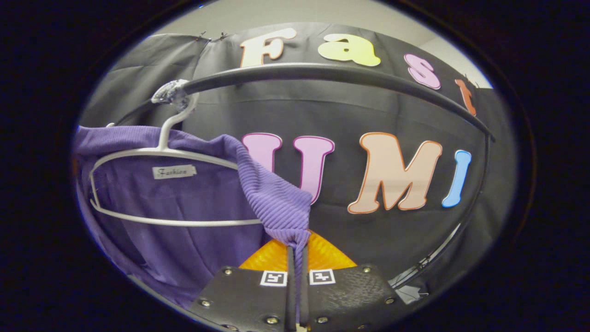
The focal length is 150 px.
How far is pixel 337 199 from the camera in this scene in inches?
18.32

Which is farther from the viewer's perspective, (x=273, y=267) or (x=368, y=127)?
(x=368, y=127)

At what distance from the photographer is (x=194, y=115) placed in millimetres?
450

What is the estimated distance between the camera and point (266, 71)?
0.096 metres

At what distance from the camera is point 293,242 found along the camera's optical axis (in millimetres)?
105

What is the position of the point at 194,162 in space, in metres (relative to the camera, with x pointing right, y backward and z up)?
(-0.121, -0.144, 0.010)

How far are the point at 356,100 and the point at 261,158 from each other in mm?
387

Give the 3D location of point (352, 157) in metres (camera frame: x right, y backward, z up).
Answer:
(0.171, -0.426, 0.044)

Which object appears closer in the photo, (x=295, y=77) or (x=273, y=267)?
(x=273, y=267)

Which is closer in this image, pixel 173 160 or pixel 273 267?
pixel 273 267

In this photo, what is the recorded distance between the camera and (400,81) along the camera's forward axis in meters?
0.085

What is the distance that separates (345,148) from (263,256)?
1.333 ft

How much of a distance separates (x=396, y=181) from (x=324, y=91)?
0.406 metres

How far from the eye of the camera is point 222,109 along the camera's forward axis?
0.493 meters

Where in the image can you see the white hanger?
[156, 152]

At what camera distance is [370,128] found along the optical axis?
15.53 inches

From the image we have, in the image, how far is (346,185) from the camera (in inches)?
17.66

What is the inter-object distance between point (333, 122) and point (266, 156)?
0.824 feet
